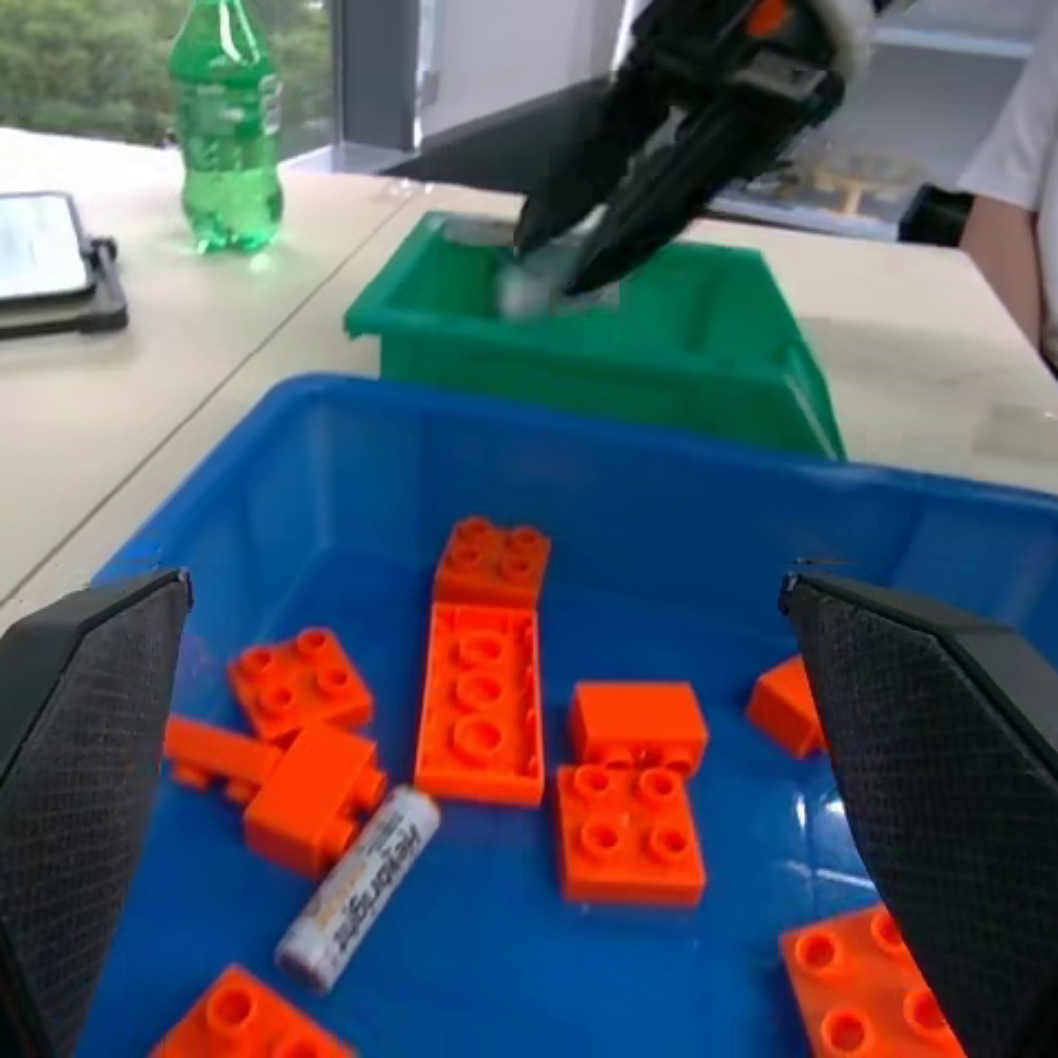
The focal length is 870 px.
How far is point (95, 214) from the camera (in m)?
0.598
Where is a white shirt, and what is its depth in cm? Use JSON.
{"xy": [1048, 155], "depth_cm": 84.8}
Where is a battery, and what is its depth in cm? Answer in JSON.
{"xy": [327, 935], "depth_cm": 17.5}
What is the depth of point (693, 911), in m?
0.194
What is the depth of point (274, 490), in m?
0.259
